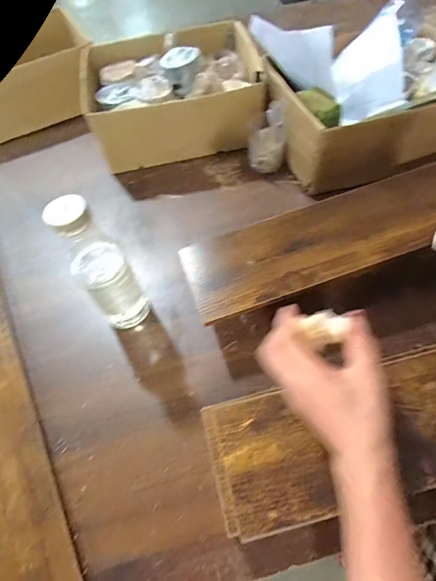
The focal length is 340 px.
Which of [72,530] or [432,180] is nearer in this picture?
[72,530]

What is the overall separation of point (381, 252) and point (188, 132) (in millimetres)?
398

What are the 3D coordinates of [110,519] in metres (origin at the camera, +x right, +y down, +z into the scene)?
(-0.117, 0.251, 0.371)

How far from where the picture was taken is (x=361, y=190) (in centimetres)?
47.8

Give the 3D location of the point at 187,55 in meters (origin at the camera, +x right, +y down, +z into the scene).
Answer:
(-0.055, -0.431, 0.623)

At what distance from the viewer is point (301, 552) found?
343 mm

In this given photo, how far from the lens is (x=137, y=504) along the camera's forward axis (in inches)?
14.97

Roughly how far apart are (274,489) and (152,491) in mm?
147

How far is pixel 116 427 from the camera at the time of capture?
423 mm

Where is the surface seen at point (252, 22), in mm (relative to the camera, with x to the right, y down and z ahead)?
(60, -465, 591)

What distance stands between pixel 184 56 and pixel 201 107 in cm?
13.6

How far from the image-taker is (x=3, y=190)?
2.177 feet

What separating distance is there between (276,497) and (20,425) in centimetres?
31.7

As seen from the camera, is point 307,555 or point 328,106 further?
point 328,106

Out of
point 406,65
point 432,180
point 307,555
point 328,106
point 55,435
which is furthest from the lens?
point 406,65

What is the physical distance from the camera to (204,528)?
364 millimetres

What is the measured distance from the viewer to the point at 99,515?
0.374 meters

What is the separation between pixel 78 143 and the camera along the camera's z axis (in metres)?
0.699

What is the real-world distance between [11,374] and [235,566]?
0.355 m

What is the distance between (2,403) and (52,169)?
1.520 ft

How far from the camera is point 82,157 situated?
2.269 ft

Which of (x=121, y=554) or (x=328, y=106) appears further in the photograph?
(x=328, y=106)

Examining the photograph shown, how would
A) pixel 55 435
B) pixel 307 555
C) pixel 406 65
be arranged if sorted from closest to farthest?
pixel 307 555, pixel 55 435, pixel 406 65
